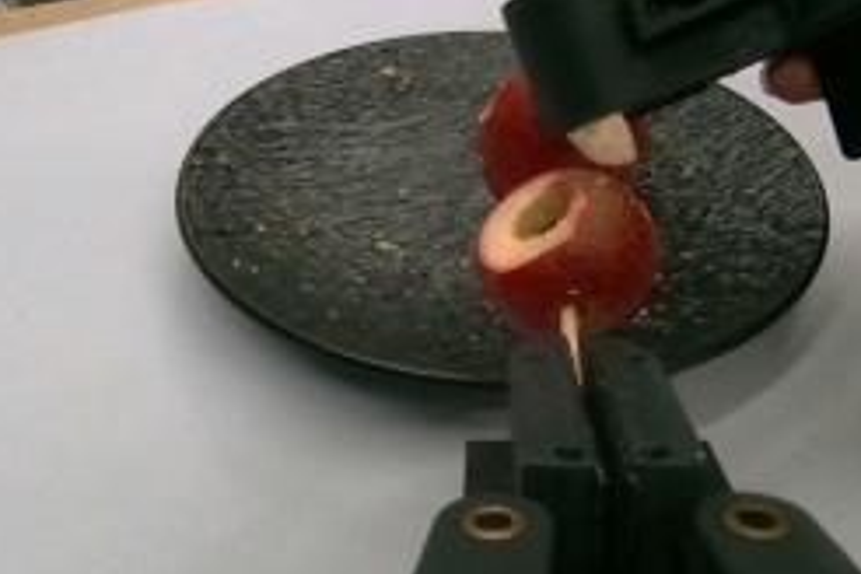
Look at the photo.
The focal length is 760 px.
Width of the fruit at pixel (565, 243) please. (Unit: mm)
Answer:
32 millimeters.
